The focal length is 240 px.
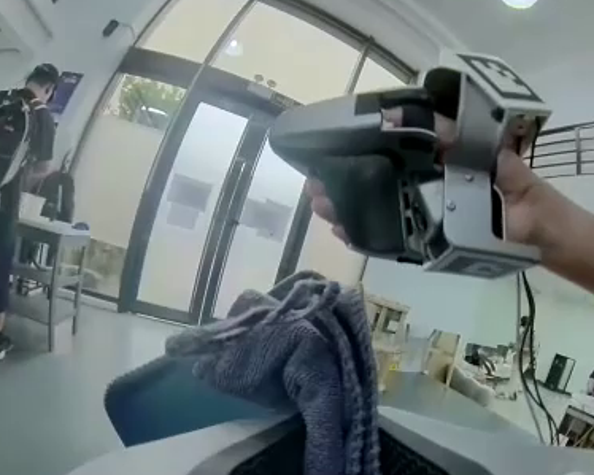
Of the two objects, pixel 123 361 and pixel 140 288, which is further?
pixel 140 288

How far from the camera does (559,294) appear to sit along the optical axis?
3.654 m

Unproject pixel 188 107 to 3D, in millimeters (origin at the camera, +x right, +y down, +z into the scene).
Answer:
(-1184, -1425, 2501)

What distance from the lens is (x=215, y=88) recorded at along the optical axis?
2.560 meters

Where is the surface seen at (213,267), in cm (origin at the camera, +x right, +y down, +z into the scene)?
(-87.7, 29.5, 250.1)

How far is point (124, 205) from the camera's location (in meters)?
2.331

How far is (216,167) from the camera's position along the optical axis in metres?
2.573

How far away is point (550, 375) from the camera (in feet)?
11.089

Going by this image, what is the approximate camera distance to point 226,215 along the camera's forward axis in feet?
8.429

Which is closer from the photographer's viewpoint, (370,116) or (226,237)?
(370,116)

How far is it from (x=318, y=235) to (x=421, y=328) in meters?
1.735

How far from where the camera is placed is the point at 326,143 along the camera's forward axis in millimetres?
148

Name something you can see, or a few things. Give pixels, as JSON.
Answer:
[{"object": "cloth", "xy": [304, 363]}]

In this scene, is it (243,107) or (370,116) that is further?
(243,107)

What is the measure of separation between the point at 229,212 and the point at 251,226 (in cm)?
27.5

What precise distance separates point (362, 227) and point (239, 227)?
8.297 feet

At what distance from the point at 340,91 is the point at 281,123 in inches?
136.15

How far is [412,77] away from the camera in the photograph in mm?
3384
